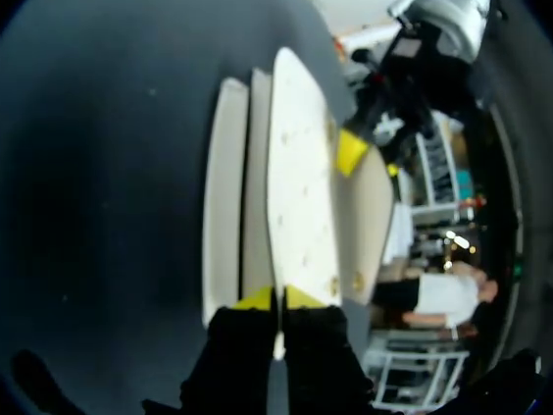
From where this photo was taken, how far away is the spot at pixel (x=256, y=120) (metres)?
Roughly 0.167 metres.

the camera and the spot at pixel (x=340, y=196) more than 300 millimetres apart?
no

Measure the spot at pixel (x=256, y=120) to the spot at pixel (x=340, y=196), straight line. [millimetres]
About 111 millimetres apart.

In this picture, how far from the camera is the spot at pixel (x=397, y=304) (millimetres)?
Estimated at 1631 millimetres.

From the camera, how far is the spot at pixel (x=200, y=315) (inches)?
4.7 inches, roughly.

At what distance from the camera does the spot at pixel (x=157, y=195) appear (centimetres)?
Close to 10.9 centimetres.

